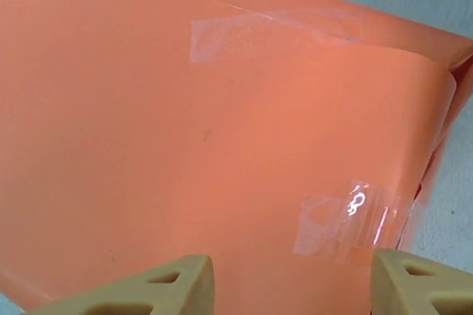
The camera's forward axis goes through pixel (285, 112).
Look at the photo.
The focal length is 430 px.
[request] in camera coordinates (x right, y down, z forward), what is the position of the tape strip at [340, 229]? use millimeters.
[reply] (16, 35, 129)
